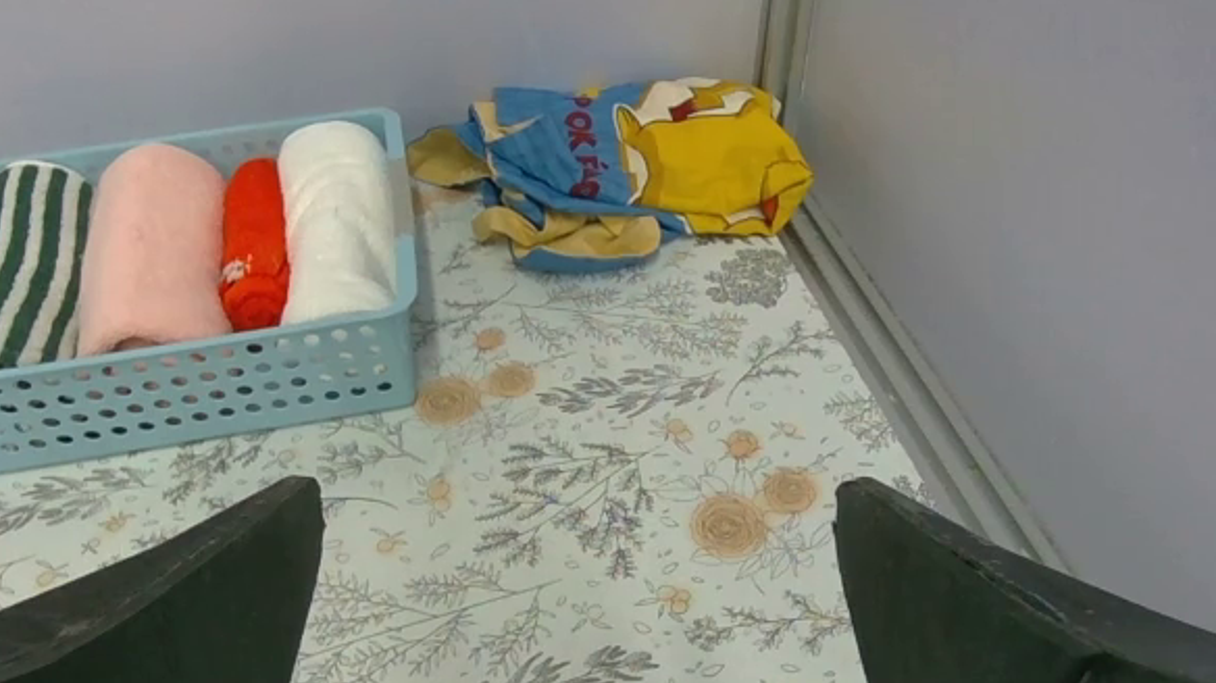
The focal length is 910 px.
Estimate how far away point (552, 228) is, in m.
0.605
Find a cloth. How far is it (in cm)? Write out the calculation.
Position in the image: (667, 150)
Endpoints: (443, 185), (807, 164)
Span in the image = √((807 − 443)² + (185 − 164)²) = 365 px
Real span ≈ 26.4 cm
Depth = focal length × real span / span in the image = 910 × 26.4 / 365 = 65.8 cm
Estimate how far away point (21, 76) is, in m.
0.601
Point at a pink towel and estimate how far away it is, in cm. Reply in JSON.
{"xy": [153, 259], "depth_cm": 50.9}
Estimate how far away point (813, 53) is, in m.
0.663
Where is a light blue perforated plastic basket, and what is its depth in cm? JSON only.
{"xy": [84, 409], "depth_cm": 48.2}
